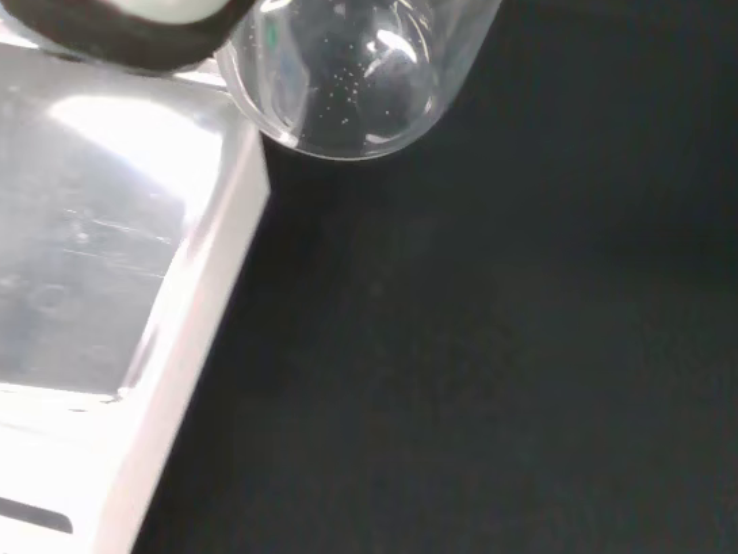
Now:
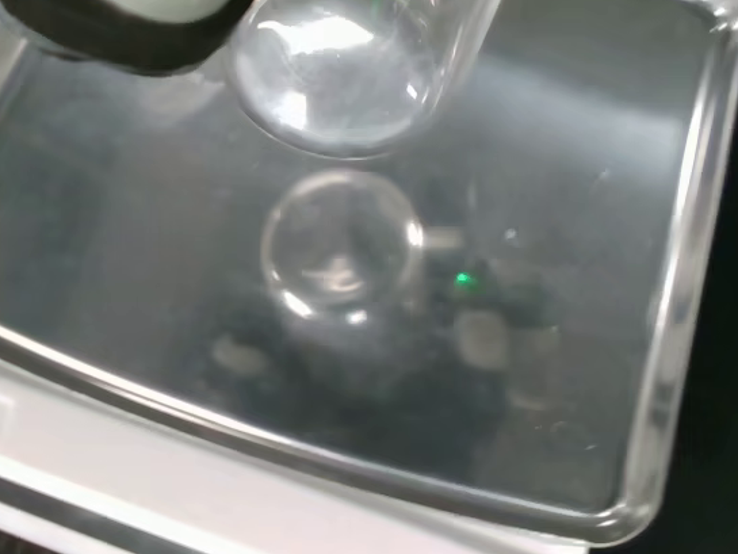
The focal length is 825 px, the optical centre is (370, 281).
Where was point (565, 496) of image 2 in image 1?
[92, 387]
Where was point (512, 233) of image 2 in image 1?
[86, 234]
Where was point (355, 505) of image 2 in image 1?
out of view
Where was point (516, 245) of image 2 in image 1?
[87, 241]
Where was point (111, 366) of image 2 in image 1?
out of view
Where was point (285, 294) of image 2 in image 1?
out of view
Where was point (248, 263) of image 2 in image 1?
out of view
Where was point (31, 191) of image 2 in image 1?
out of view
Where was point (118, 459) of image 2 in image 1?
out of view
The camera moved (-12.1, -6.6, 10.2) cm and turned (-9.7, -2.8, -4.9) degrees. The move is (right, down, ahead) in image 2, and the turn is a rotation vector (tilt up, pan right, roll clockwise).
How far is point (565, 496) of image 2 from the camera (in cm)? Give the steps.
Same point in image 1: (92, 387)
Lens distortion: small
Corrected for the turn = (92, 387) rotated by (9.7, 2.8, 4.9) degrees = (136, 224)
Parallax in x = 136 - 565 = -429 px
Pixels from centre = 136 - 370 = -234 px
Depth = (focal length * move right - pixels from centre * move ahead) / parallax = (825 * (-12.1) - (-234) * 10.2) / (-429) = (-9982.5 - (-2386.8)) / (-429) = -7595.7 / (-429) = 17.7 cm
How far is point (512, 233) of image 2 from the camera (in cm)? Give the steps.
Same point in image 1: (86, 234)
Lens distortion: small
Corrected for the turn = (86, 234) rotated by (9.7, 2.8, 4.9) degrees = (135, 70)
Parallax in x = 135 - 512 = -377 px
Pixels from centre = 135 - 370 = -235 px
Depth = (focal length * move right - pixels from centre * move ahead) / parallax = (825 * (-12.1) - (-235) * 10.2) / (-377) = (-9982.5 - (-2397)) / (-377) = -7585.5 / (-377) = 20.1 cm
